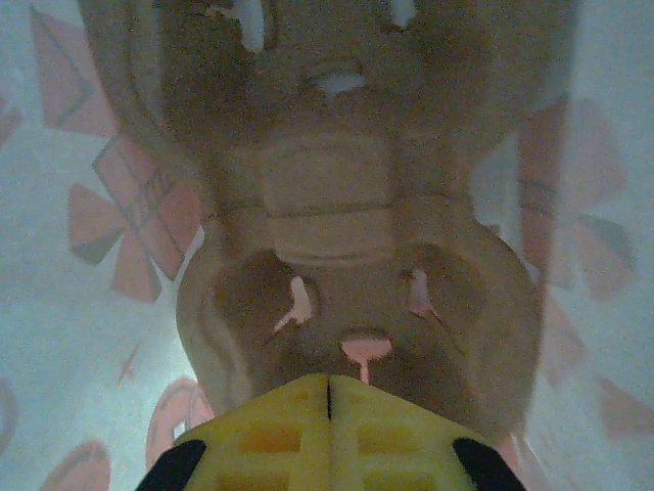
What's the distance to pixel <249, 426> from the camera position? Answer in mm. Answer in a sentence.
That's 69 mm.

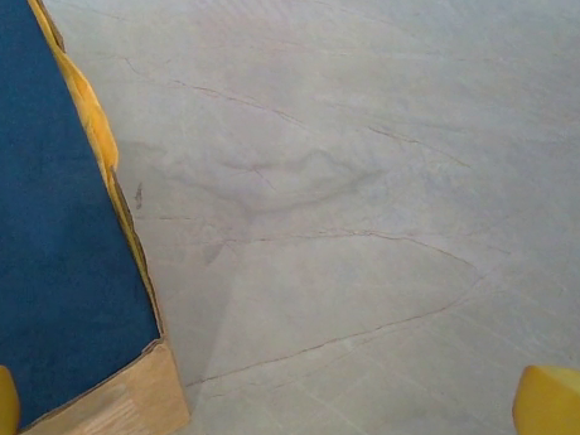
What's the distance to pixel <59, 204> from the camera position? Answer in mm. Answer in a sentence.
That's 139 mm.

